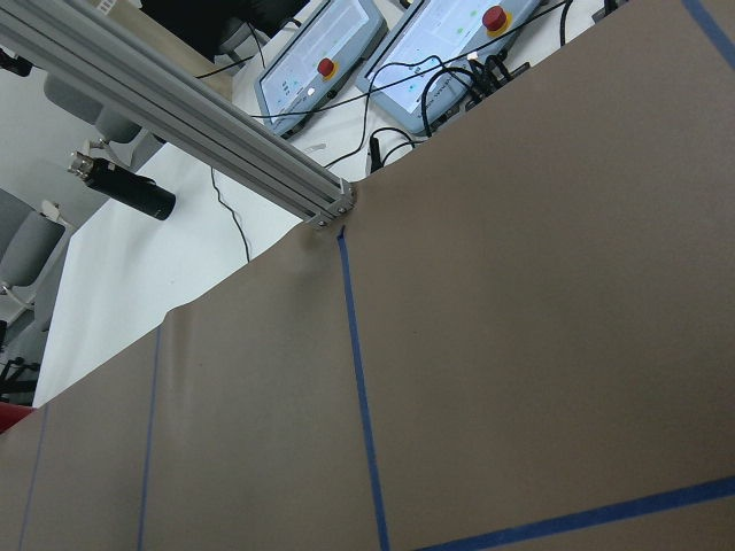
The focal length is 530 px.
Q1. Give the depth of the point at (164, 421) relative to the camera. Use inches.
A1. About 29.3 inches.

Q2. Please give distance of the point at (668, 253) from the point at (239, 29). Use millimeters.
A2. 1448 millimeters

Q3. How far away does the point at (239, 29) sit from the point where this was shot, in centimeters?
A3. 151.5 centimeters, roughly.

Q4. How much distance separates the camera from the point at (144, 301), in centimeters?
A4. It's about 116.9 centimeters away.

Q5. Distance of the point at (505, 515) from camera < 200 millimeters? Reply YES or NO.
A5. NO

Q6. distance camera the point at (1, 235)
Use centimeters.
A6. That's 263.2 centimeters.

